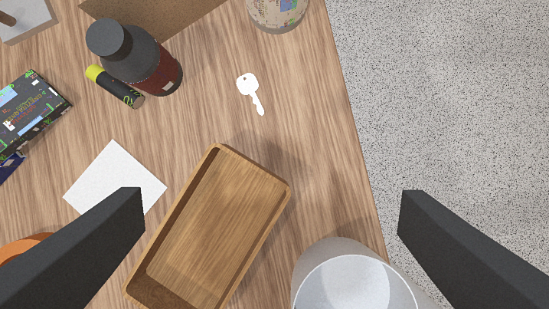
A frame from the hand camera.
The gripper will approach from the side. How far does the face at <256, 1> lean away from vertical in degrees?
0
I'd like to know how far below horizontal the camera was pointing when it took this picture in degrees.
89
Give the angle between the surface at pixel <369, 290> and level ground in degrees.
0
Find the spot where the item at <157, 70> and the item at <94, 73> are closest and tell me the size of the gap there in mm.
5
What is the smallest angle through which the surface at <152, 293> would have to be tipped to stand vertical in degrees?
0
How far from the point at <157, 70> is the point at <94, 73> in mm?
95
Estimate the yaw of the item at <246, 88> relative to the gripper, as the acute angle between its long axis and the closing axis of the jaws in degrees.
64
